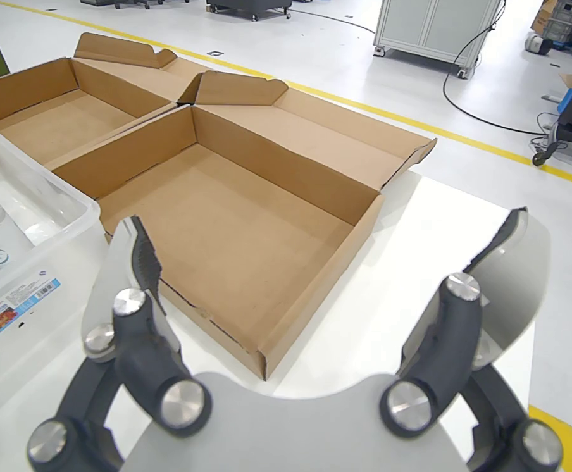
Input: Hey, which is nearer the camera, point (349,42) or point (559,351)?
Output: point (559,351)
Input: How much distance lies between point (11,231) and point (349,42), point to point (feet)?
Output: 11.4
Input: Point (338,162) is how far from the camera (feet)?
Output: 1.3
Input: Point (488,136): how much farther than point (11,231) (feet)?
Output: 4.7
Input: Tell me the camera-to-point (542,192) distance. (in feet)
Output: 4.6
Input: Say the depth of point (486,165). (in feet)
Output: 5.0
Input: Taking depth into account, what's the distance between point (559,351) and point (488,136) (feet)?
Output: 4.5
